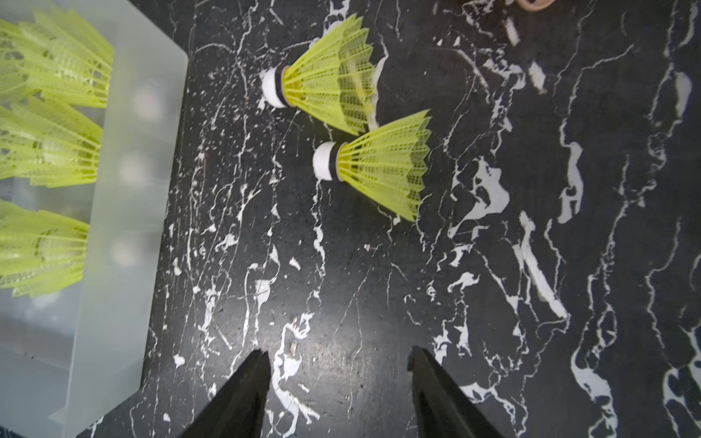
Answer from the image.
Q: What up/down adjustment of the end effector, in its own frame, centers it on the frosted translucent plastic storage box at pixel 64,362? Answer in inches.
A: 5.0 in down
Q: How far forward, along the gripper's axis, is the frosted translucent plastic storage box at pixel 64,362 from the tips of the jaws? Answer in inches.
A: 3.5 in
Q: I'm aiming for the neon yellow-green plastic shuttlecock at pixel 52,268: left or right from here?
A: left
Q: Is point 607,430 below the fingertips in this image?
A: yes
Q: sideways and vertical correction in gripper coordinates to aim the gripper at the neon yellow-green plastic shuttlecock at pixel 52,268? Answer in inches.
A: 8.7 in left; 1.0 in down
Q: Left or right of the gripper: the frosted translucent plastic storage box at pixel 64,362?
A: left
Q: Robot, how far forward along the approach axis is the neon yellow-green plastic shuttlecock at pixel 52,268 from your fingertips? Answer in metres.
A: 0.088 m
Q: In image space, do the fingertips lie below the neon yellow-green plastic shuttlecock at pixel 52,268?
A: yes
